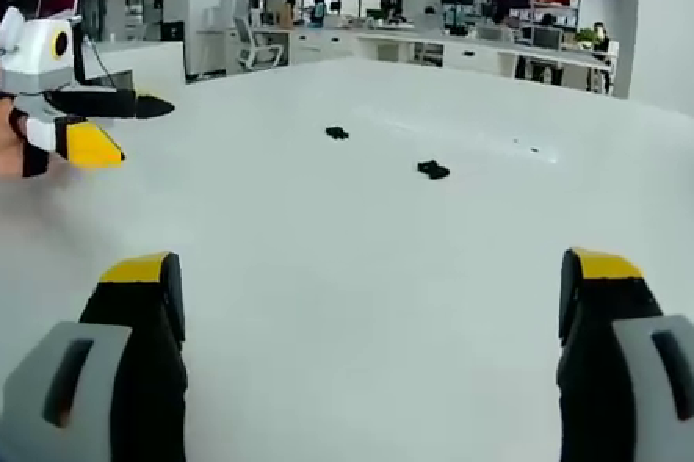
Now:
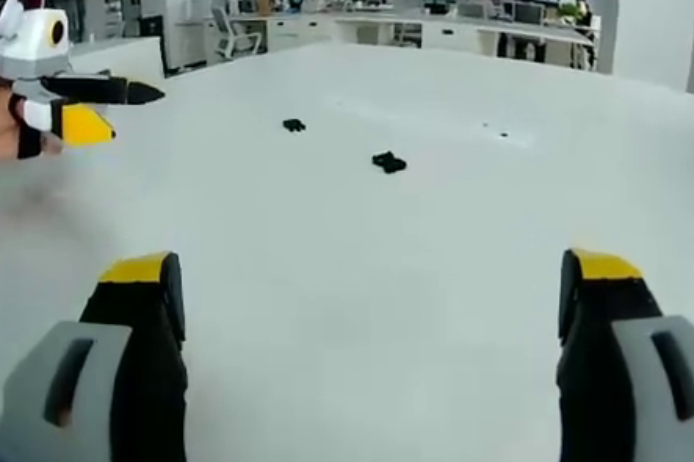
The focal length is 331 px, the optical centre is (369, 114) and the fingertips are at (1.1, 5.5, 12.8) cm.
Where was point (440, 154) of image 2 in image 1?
[475, 165]
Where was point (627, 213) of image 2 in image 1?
[641, 223]
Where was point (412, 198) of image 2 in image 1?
[441, 208]
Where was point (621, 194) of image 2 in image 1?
[637, 207]
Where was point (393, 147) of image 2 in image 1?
[434, 157]
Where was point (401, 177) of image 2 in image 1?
[437, 187]
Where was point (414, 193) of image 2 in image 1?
[444, 203]
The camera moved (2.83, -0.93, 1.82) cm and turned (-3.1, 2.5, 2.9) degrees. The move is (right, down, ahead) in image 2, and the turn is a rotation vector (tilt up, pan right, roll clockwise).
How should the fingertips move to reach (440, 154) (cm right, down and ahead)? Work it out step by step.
In image 1: (475, 165)
Lens distortion: too large to triangulate
Depth ≈ 32.0 cm
Right of the camera = (x − centre x) × depth / focal length = (440 − 369) × 32.0 / 331 = 6.9 cm
Down from the camera = (y − centre y) × depth / focal length = (154 − 114) × 32.0 / 331 = 3.9 cm
Offset = (right, down, depth) − fingertips = (6.9, 3.9, 32.0) − (1.1, 5.5, 12.8) = (5.8, -1.6, 19.2) cm
Between the fingers? no
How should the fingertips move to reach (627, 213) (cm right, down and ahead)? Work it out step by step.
In image 1: (641, 223)
Lens distortion: too large to triangulate
Depth ≈ 20.1 cm
Right of the camera ≈ 21.2 cm
Down from the camera ≈ 8.1 cm
Offset = (right, down, depth) − fingertips = (21.2, 8.1, 20.1) − (1.1, 5.5, 12.8) = (20.1, 2.6, 7.3) cm
Between the fingers? no
